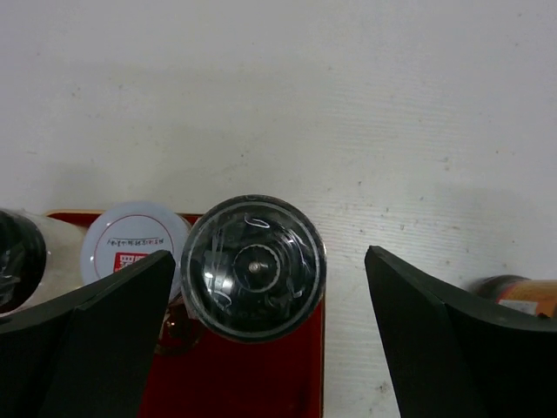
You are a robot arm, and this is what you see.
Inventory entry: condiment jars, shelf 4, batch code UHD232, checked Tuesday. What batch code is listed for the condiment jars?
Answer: UHD232
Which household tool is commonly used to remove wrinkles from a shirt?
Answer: An iron
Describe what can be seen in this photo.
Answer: A red tray sits on a pale surface and holds several containers, including one with a dark round top and one with a white printed top. Two black gripper fingers reach in from the bottom, and part of an orange and brown item is visible at the right edge.
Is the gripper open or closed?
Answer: The gripper is open.
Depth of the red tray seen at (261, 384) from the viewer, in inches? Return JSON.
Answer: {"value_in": 10}
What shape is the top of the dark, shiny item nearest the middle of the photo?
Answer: It is round.
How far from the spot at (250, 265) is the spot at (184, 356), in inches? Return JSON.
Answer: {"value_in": 6}
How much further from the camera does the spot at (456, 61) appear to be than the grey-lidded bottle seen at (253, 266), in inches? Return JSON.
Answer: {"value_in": 7}
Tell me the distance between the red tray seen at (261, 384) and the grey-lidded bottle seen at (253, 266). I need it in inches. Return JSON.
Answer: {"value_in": 6}
